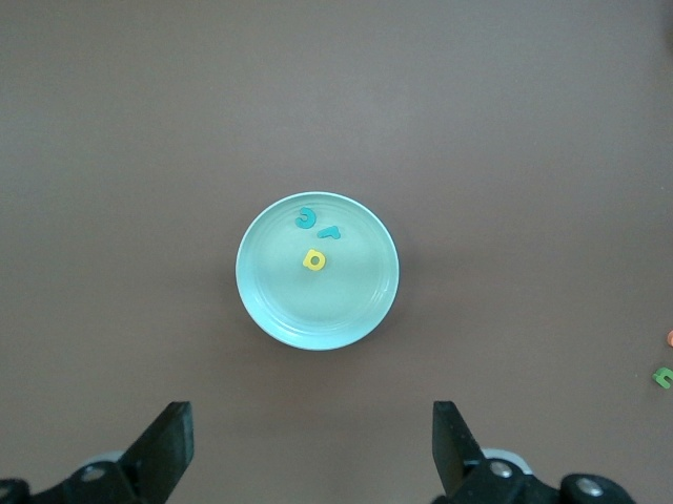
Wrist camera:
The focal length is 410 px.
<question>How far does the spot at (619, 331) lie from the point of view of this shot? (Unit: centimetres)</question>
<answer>53.6cm</answer>
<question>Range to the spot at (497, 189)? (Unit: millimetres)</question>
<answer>501mm</answer>
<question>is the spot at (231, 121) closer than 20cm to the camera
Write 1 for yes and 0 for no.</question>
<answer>0</answer>
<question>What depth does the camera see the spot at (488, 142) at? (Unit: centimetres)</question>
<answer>49.1cm</answer>
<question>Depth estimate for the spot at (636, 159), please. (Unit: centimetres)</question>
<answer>49.7cm</answer>
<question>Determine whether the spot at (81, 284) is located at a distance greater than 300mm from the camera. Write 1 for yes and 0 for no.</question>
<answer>1</answer>
